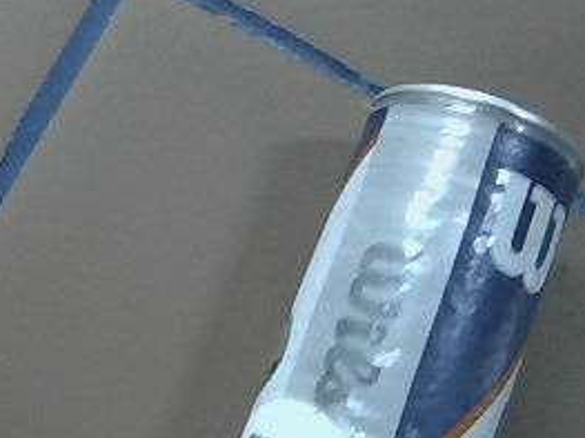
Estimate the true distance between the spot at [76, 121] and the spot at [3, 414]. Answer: 10.9 cm
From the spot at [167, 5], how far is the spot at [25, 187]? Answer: 9.1 cm
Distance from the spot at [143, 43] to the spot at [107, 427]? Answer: 14.4 cm
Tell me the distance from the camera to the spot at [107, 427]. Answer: 35.9 cm
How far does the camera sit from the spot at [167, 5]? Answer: 39.5 cm
